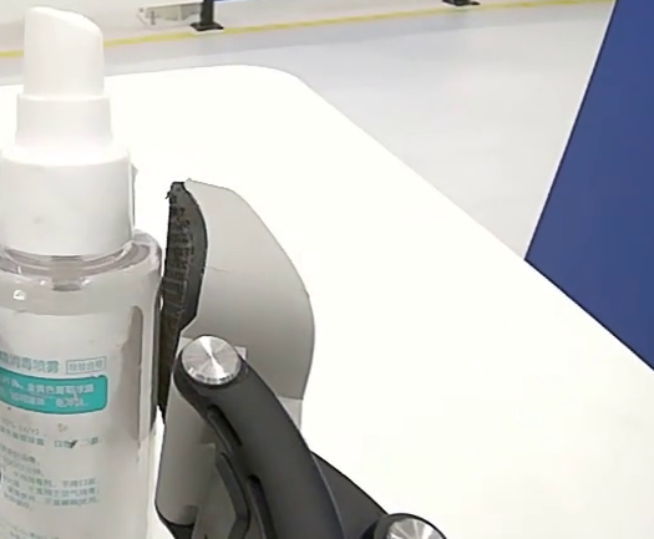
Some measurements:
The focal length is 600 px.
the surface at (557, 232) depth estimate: 689 millimeters
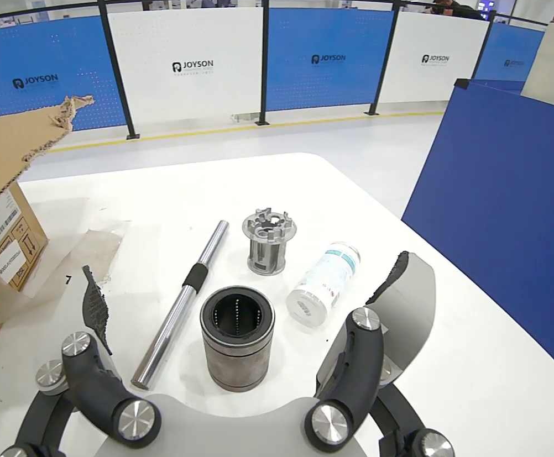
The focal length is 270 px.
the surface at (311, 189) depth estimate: 470 millimeters
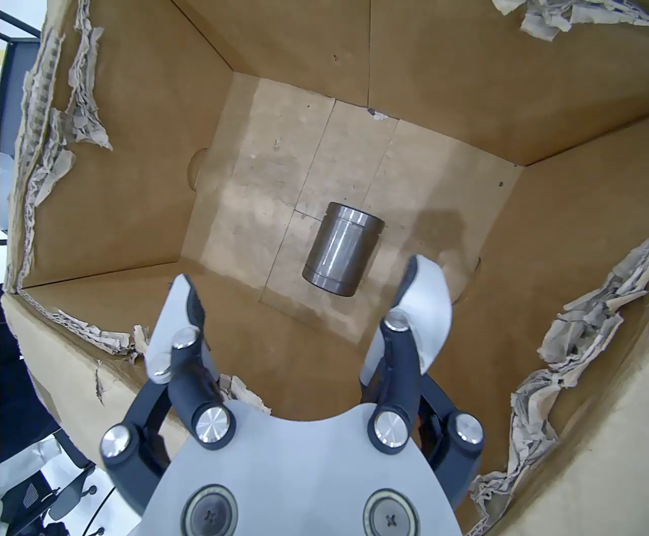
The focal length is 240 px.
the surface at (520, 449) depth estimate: 91 millimeters
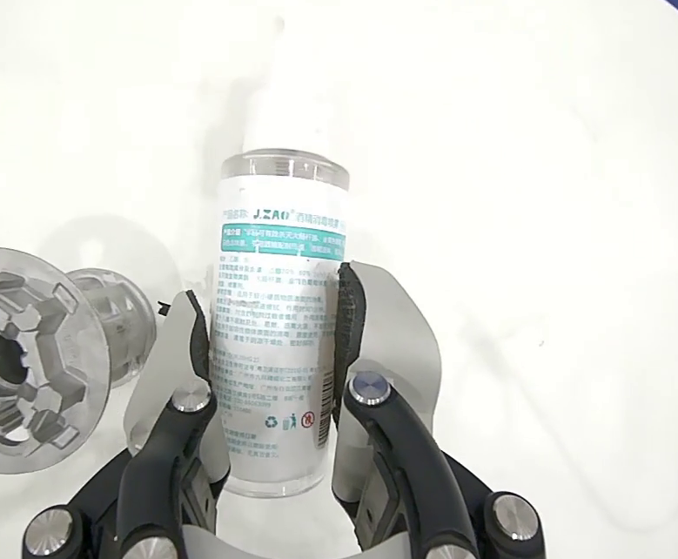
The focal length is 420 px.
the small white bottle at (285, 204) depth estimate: 113 millimeters
